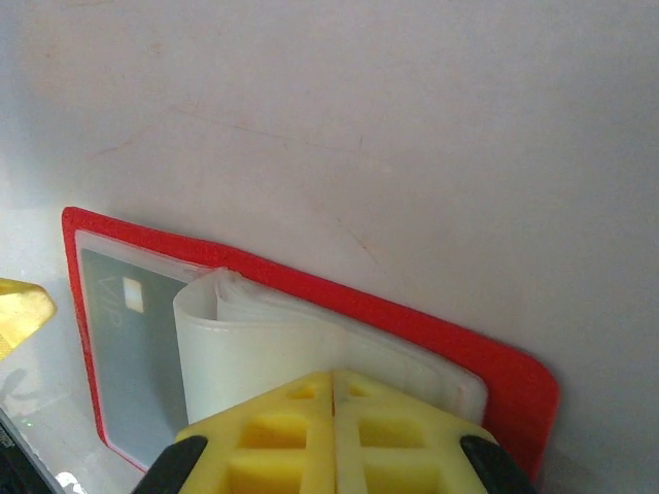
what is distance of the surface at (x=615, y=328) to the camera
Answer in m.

The camera is 0.064 meters from the surface at (x=615, y=328).

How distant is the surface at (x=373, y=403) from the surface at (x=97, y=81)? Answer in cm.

That's roughly 13.7 centimeters.

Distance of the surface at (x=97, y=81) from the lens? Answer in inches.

Depth: 5.4 inches.

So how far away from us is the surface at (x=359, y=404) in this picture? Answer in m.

The depth is 0.074 meters.

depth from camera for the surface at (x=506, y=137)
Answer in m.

Its depth is about 0.067 meters.

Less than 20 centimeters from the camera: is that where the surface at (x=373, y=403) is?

Yes

